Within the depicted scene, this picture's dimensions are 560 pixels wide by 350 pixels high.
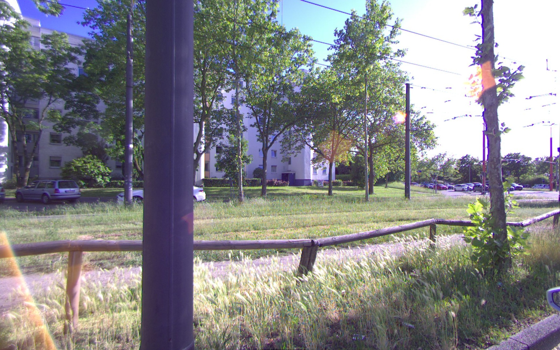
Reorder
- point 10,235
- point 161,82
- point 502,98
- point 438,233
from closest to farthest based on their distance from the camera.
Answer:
point 161,82 < point 502,98 < point 10,235 < point 438,233

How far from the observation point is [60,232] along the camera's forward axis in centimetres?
679

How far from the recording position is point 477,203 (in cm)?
435

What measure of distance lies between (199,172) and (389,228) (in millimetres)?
36392

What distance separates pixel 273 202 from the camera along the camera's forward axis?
15.6m

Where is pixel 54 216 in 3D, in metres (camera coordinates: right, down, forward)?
(-7.18, 1.20, 9.05)

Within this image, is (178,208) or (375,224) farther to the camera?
(178,208)

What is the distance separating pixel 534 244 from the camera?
485cm

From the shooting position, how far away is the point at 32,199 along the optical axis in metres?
18.4

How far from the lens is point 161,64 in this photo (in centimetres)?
180

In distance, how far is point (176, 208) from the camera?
1113cm

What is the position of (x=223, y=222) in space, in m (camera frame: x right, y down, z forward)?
(-1.72, 1.29, 8.39)

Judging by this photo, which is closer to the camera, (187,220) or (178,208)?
(187,220)

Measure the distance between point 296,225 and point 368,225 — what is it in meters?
2.12

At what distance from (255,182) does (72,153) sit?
949 inches

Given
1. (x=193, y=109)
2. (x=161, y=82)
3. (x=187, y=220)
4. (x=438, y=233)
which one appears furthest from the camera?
(x=193, y=109)

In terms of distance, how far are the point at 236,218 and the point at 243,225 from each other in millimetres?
1130

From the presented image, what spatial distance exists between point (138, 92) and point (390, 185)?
57.8 meters

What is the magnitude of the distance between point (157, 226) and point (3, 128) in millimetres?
34063

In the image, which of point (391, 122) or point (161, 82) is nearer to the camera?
point (161, 82)

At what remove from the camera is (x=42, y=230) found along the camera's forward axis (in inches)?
265

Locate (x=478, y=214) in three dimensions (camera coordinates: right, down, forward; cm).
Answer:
(305, 56, 445)

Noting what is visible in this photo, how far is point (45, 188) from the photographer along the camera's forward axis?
17.4 meters
